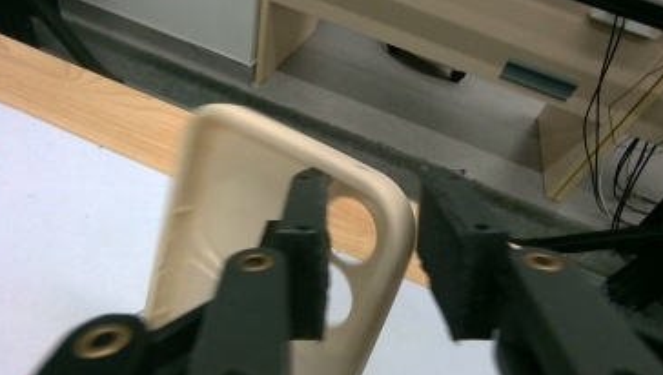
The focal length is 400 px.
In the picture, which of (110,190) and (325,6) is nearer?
(110,190)

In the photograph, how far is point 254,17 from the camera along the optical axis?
52.05 inches

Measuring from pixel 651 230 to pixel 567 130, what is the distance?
57.7cm

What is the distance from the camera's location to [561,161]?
4.595 feet

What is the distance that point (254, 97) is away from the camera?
1.475 metres

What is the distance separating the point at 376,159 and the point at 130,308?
46.71 inches

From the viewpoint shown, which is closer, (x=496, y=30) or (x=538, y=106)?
(x=496, y=30)

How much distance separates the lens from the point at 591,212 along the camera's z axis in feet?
4.642

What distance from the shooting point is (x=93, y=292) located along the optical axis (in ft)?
0.759

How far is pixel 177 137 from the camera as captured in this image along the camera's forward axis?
0.363 m

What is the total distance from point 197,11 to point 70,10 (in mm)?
602

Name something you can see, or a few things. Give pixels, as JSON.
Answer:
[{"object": "beige phone case", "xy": [228, 230]}]

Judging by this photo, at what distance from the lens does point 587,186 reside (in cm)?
151.5

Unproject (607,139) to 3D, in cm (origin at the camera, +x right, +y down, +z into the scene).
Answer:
(84.3, -14.8, 117.8)

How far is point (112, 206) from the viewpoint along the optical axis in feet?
0.897

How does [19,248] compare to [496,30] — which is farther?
[496,30]

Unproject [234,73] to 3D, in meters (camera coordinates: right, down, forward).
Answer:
(-0.371, -0.436, 1.503)
